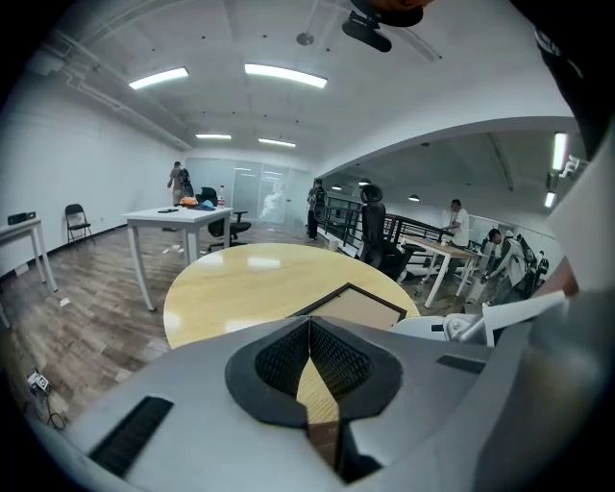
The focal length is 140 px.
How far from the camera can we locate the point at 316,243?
3.74m

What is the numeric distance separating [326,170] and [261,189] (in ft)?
8.63

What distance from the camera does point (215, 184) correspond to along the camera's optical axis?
4897 millimetres

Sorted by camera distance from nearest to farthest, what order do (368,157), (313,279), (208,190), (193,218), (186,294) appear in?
(186,294) → (313,279) → (193,218) → (208,190) → (368,157)

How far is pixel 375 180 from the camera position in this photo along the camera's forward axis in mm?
5914

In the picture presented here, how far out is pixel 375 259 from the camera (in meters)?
1.24

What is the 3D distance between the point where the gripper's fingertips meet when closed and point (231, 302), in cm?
21.1

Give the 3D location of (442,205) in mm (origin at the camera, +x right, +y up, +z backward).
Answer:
(5635, 1698, -4741)

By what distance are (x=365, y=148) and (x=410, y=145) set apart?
108.0 centimetres

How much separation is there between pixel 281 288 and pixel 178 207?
145.4 centimetres

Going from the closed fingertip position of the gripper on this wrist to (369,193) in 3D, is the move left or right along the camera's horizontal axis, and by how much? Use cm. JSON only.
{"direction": "right", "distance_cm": 54.1}

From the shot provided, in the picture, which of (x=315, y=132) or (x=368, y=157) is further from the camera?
(x=315, y=132)

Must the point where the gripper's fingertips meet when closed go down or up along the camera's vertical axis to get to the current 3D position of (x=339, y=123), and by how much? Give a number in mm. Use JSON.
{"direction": "up", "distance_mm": 3888}

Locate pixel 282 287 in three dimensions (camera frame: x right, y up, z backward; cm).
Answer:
(-6.2, -9.8, -32.5)

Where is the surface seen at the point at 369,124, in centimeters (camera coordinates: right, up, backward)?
(128.4, 256.3, -242.1)

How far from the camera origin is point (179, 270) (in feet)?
4.70

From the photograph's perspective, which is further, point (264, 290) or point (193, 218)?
point (193, 218)

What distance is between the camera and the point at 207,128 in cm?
406.5

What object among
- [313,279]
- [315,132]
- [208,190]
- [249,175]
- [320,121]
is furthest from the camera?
[249,175]

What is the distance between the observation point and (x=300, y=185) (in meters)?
5.85

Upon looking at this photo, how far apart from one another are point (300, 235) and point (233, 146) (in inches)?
176.21

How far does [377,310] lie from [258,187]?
20.017 ft

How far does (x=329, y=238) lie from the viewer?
13.627 ft

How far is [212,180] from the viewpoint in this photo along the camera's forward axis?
4.82m

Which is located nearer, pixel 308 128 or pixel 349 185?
pixel 308 128

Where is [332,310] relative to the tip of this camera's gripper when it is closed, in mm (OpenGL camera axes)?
(39, -74, -155)

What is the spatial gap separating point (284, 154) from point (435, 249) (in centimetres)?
594.2
